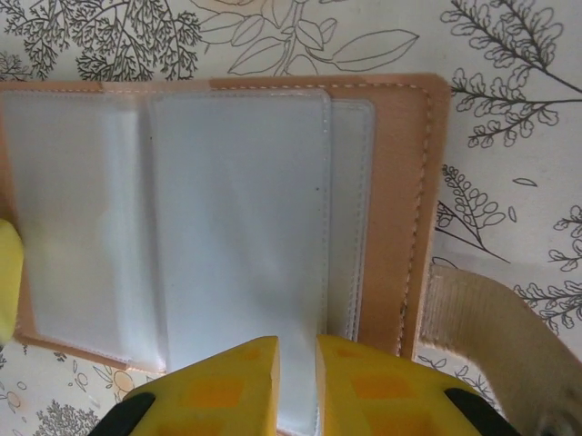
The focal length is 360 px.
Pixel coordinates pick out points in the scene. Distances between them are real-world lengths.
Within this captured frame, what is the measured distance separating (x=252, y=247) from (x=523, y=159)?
7.2cm

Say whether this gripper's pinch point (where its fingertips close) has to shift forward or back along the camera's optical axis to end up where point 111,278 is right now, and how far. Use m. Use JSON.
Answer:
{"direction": "forward", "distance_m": 0.031}

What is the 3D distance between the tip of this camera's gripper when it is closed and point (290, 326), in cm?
1.1

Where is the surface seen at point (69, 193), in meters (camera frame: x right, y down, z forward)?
(-0.078, -0.008, 0.122)

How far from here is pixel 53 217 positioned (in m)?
0.127

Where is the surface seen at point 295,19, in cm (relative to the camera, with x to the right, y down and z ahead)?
(0.0, -5.1, 9.1)

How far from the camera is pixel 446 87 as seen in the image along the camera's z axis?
0.262 ft

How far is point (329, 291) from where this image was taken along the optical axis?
97 mm

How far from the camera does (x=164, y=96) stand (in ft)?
0.341

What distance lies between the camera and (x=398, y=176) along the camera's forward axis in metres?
0.085

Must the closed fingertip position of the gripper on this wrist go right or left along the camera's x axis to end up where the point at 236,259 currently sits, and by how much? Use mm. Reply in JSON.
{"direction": "left", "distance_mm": 18}

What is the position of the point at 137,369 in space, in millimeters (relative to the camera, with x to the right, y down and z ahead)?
(-59, 57, 133)

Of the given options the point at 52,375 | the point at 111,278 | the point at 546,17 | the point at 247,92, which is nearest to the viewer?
the point at 546,17

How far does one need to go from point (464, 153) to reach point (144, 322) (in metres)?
0.115

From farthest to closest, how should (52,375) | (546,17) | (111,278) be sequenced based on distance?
(52,375) → (111,278) → (546,17)

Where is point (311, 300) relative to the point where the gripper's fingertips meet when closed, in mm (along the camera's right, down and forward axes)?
(4, -13, 6)

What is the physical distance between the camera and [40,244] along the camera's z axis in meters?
0.132

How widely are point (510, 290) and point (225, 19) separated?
10.4 cm

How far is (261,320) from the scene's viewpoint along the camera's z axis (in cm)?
10.6

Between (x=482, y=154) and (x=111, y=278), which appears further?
(x=111, y=278)

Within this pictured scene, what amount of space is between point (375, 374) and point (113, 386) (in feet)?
0.424

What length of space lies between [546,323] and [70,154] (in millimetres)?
149

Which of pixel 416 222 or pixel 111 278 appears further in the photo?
pixel 111 278

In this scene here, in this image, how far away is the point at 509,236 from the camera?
0.283 ft

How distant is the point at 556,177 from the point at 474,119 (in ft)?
0.074

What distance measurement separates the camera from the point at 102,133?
11.2 cm

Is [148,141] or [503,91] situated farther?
[148,141]
